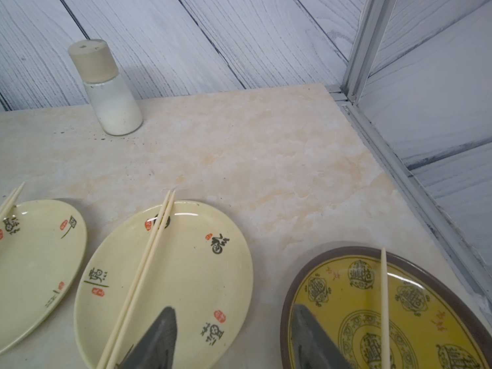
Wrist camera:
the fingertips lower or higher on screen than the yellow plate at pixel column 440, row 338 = higher
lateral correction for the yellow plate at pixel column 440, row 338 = right 14.9 cm
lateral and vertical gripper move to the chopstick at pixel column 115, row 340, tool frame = left 9.3 cm; down 8.8 cm
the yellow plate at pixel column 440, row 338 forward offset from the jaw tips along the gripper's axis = 3.7 cm
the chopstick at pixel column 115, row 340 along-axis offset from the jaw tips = 3.9 cm
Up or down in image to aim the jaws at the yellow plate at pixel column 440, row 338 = down
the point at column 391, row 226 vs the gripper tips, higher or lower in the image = higher
